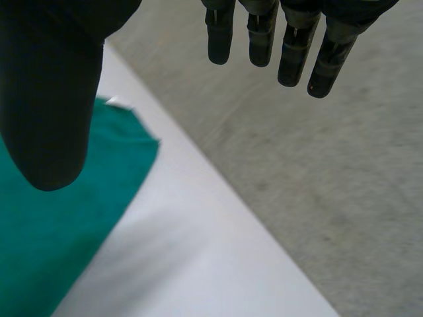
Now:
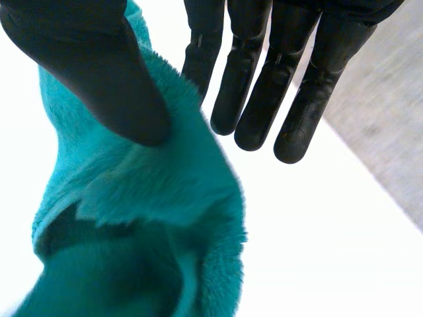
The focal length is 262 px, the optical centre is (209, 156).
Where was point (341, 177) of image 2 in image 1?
[242, 227]
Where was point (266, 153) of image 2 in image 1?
[167, 210]
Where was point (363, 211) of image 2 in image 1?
[262, 257]
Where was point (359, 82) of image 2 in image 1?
[252, 139]
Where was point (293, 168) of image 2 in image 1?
[195, 223]
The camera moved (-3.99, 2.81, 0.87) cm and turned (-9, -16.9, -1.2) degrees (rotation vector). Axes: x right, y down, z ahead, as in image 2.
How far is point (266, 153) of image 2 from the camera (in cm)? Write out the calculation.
Same point in image 1: (167, 210)
Lens distortion: small
Corrected for the turn = (167, 210) rotated by (9, 16.9, 1.2) degrees = (244, 168)
Shift in x = 244 - 266 = -22 px
Pixels from centre = 244 - 209 = 35 px
Depth = (focal length × move right - pixels from centre × move ahead) / shift = (262 × (-3.99) - 35 × 0.87) / (-22) = (-1045.38 - 30.45) / (-22) = -1075.83 / (-22) = 48.9 cm
